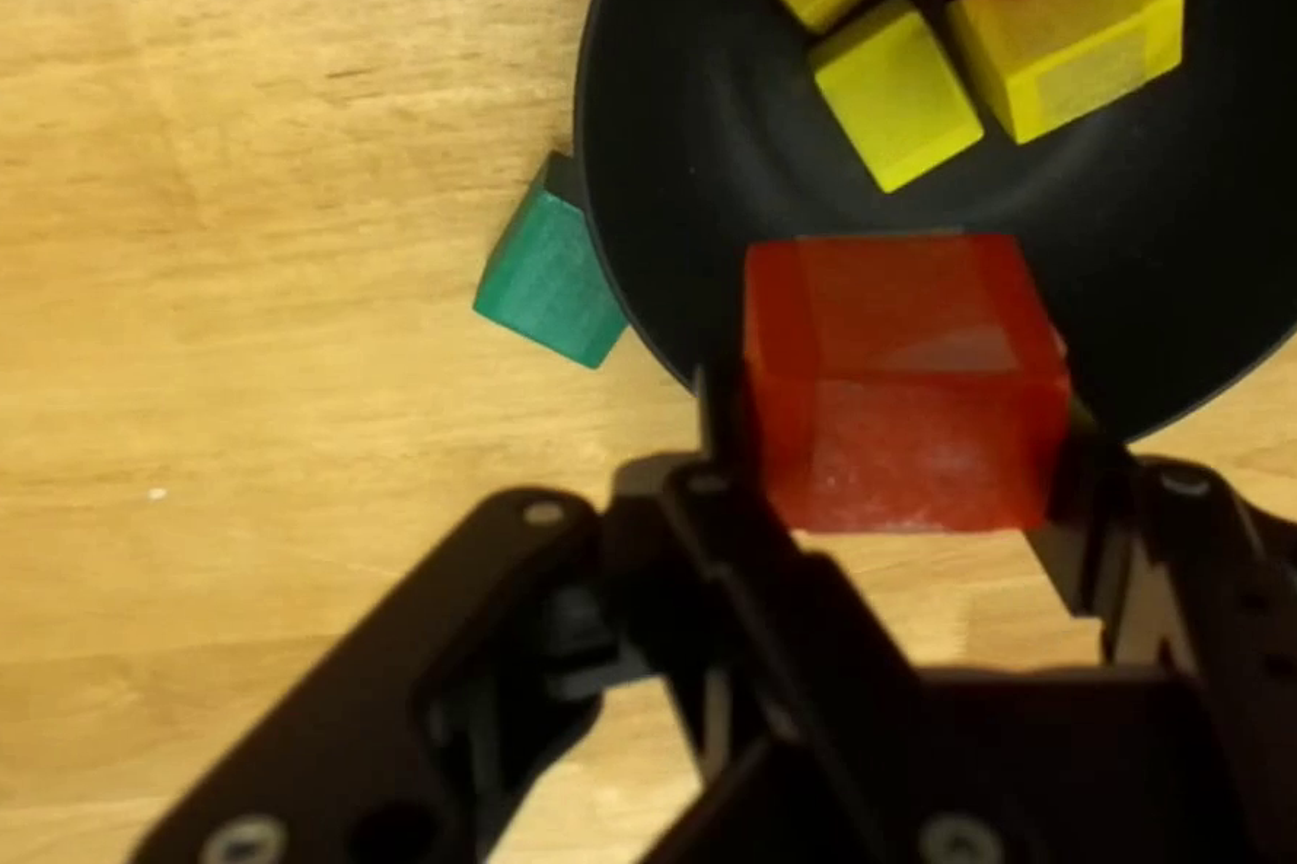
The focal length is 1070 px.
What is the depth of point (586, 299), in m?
0.274
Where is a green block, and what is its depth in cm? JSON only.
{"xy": [554, 267], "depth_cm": 26.8}
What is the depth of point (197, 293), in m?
0.301
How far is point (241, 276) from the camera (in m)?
0.298
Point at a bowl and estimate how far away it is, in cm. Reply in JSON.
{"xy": [1296, 163], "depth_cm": 24.0}
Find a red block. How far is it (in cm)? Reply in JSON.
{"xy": [915, 383], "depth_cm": 14.0}
